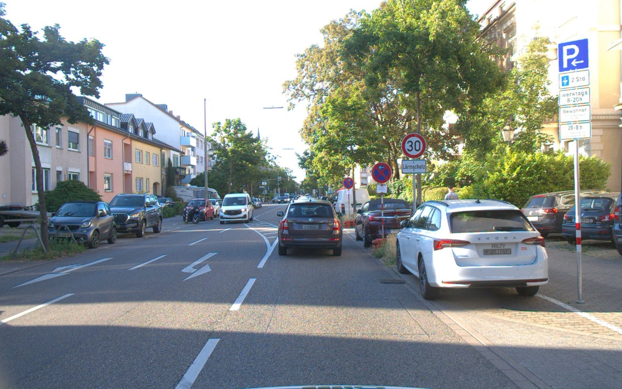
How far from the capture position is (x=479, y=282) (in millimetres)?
7221

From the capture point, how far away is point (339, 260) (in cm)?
1319

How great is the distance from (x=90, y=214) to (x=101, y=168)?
31.9m

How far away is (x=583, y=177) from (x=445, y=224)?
13860 millimetres

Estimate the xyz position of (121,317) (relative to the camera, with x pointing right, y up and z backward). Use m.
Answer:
(-2.53, -1.56, -6.81)

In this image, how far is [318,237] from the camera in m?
13.1

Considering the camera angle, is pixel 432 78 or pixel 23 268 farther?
pixel 23 268

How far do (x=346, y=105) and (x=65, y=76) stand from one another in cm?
1536

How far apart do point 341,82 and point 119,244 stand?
19450 mm

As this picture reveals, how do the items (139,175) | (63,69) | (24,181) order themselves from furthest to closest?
(139,175)
(24,181)
(63,69)

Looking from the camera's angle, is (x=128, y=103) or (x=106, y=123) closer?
(x=106, y=123)

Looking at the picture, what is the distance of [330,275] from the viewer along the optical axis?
419 inches

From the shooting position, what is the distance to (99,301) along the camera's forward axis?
26.5 ft

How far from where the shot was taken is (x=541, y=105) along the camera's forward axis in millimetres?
23661

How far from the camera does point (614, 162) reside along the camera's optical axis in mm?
23724

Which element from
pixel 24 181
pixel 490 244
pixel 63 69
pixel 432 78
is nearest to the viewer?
pixel 490 244

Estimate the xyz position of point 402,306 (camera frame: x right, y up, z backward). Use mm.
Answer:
(1244, -1578, -7555)

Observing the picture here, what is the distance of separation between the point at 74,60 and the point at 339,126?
15.3 m

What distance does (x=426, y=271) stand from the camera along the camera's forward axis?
8194 millimetres

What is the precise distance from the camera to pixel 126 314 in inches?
274

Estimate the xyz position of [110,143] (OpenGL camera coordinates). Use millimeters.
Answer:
(-19803, 4355, -50326)

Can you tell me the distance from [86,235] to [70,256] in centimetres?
212
